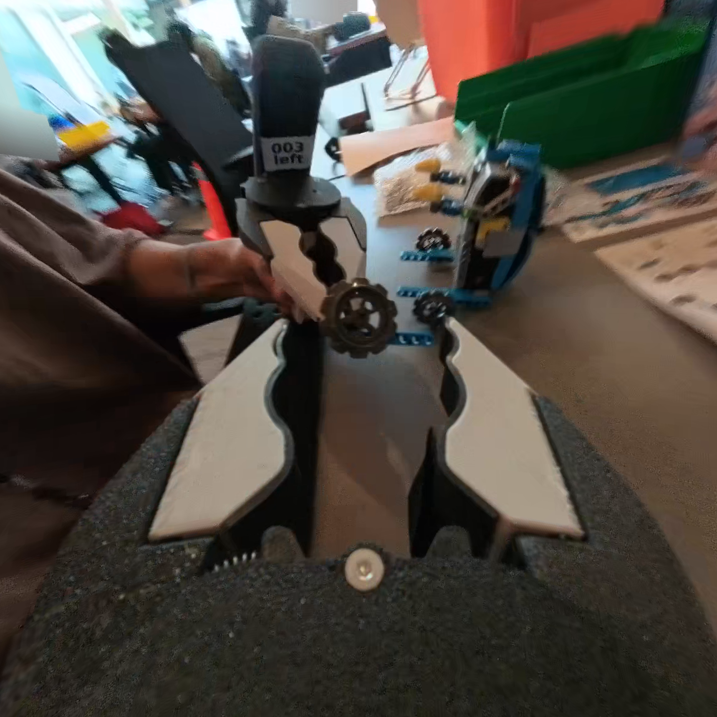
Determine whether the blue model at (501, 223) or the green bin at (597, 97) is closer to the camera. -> the blue model
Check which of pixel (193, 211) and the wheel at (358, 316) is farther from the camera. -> pixel (193, 211)
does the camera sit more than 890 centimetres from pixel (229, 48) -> nope
